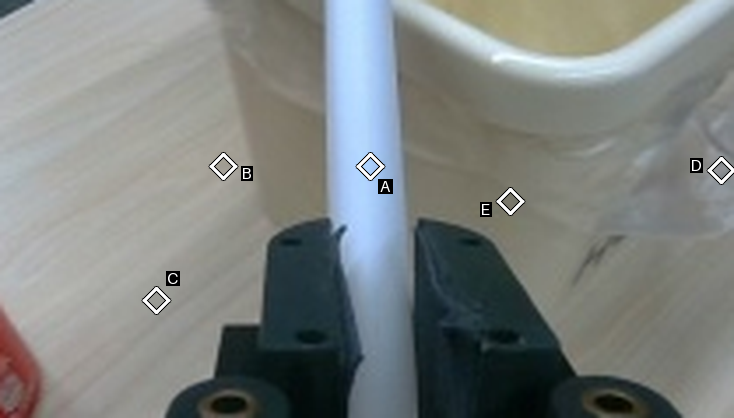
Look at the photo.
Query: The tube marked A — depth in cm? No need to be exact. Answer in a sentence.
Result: The tube marked A sits 12 centimetres from the camera.
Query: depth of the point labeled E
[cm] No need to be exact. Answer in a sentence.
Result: Seen from the camera, the point labeled E lies at a depth of 20 centimetres.
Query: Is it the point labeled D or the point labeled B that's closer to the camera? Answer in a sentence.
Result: Of the point labeled D and the point labeled B, the lower depth value goes to the point labeled D.
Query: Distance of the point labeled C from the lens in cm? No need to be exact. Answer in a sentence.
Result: From the lens, the point labeled C is about 31 centimetres away.
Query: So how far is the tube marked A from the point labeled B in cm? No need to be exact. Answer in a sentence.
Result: In the real scene, the tube marked A and the point labeled B are separated by 25 centimetres, point to point.
